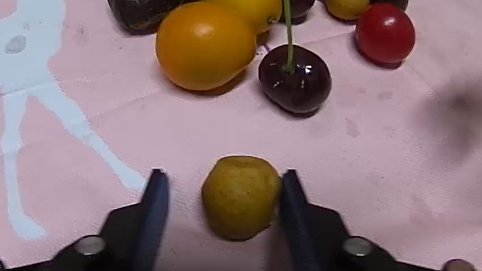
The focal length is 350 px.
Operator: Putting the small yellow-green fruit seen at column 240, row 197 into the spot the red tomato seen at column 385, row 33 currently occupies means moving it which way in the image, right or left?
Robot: right
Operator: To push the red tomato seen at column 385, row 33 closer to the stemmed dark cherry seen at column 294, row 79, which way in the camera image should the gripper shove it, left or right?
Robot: left
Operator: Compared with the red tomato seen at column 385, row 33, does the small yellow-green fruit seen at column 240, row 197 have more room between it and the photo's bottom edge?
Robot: no
